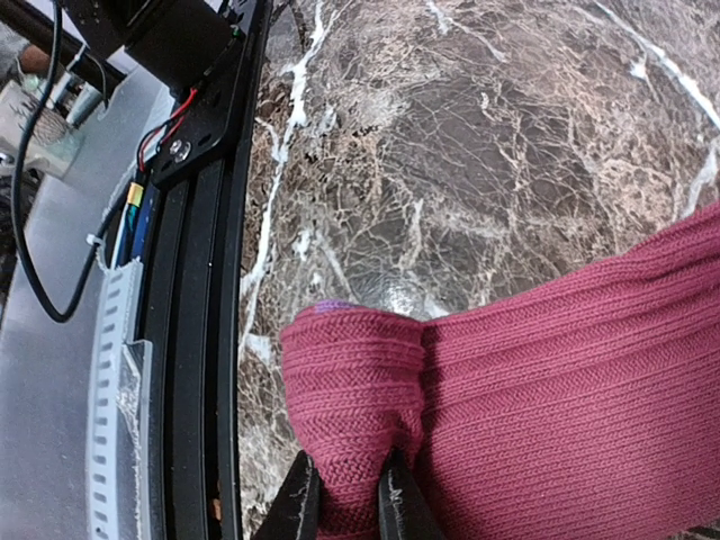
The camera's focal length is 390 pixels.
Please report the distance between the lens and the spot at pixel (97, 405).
About 7.0 inches
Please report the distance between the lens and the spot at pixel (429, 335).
About 4.0 inches
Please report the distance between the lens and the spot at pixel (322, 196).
About 5.8 inches
